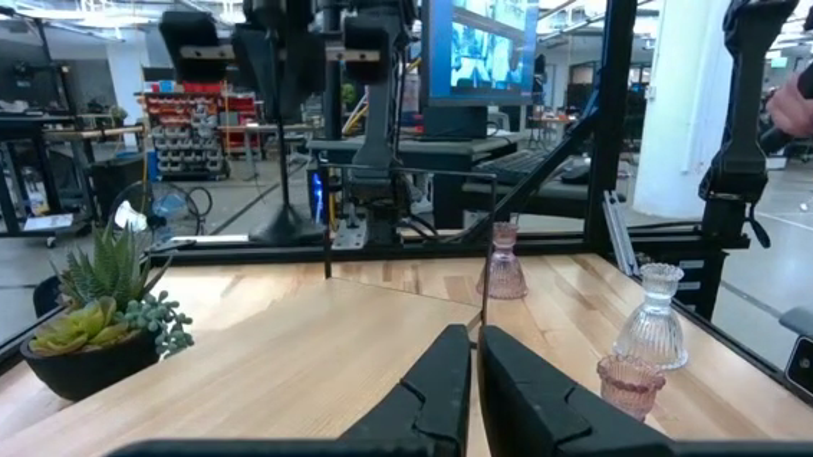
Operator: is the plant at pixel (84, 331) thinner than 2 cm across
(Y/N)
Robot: N
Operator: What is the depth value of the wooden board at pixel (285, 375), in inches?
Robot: 14.5 in
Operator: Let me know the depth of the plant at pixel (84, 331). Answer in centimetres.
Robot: 39.0 cm
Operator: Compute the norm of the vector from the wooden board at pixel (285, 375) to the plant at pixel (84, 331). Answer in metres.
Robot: 0.182 m
